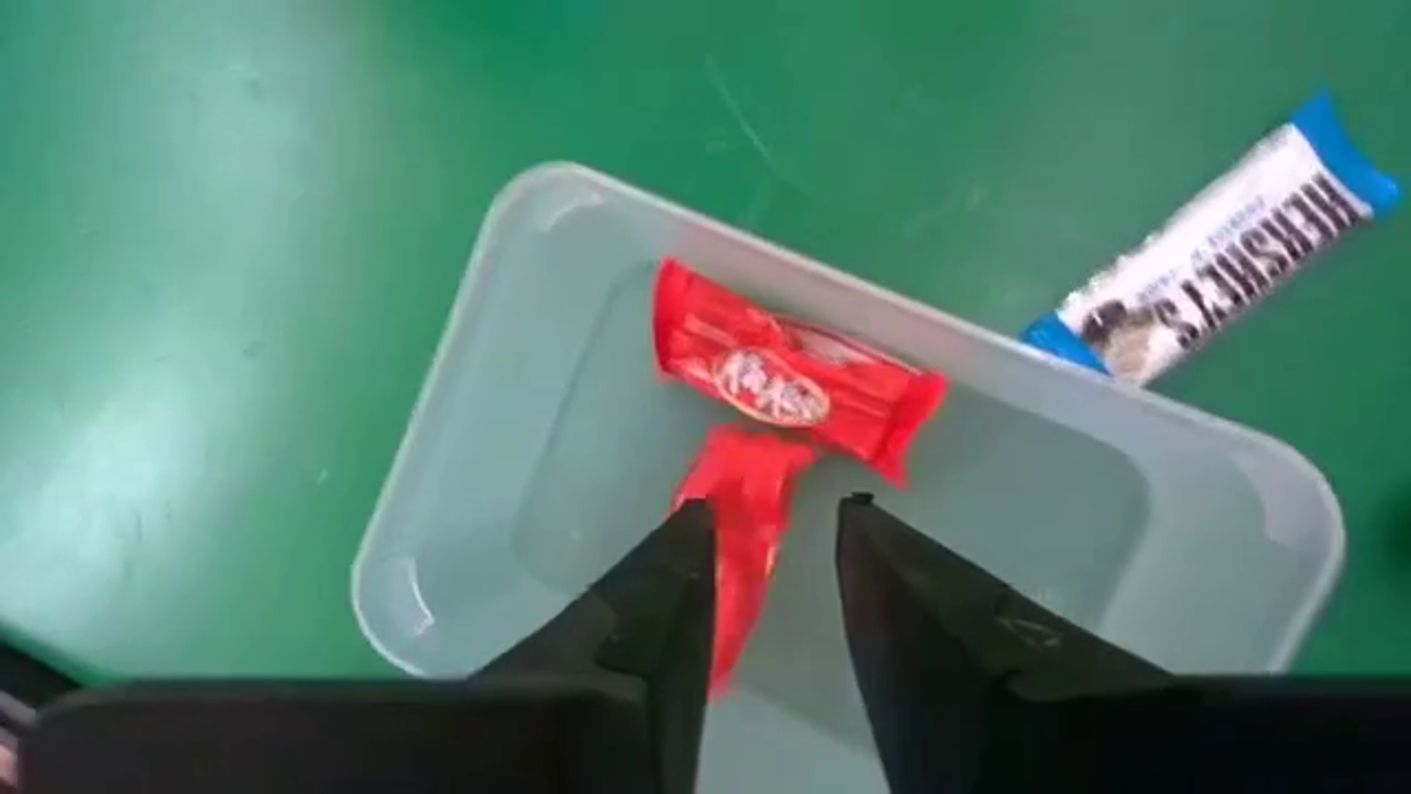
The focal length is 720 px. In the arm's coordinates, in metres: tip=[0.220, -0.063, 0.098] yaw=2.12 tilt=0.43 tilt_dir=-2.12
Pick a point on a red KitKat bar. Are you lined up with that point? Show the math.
Red KitKat bar: pixel (785, 380)
Going straight down, the gripper lands at: (819, 478)
Error right in the picture ≈ -0.007 m
Error up in the picture ≈ 0.028 m
Picture right, in the arm's axes = (cos(yaw), sin(yaw)) = (cos(2.12), sin(2.12)) = (-0.522, 0.853)
Picture up, in the arm's axes = (-sin(yaw), cos(yaw)) = (-0.853, -0.522)
Move = error right × picture right + error up × picture up = -0.007 × (-0.522, 0.853) + 0.028 × (-0.853, -0.522) = (-0.020, -0.021) m
Target = tip + move = (0.220, -0.063) + (-0.020, -0.021) = (0.200, -0.084) m
Length of the move = √((-0.020)² + (-0.021)²) = 0.029 m
Lined up (within 0.02 m)? 0.029 ≥ 0.02, so no
